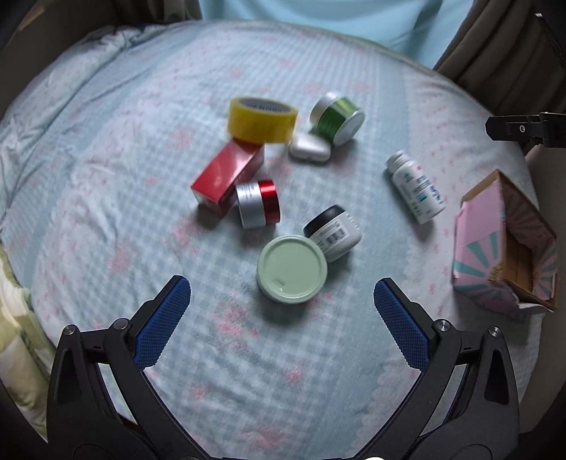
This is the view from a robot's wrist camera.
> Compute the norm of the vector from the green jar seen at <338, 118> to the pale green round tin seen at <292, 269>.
That's roughly 20.4 centimeters.
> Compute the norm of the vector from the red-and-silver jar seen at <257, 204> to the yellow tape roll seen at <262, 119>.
That's roughly 10.3 centimeters.
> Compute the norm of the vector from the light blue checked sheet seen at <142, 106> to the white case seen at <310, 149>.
That's roughly 34.5 centimeters.
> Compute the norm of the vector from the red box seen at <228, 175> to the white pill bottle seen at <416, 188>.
That's roughly 24.0 centimeters.
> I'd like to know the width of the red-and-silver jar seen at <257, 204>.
I'd put it at 4.2 centimeters.
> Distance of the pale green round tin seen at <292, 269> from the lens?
Approximately 20.6 centimeters.
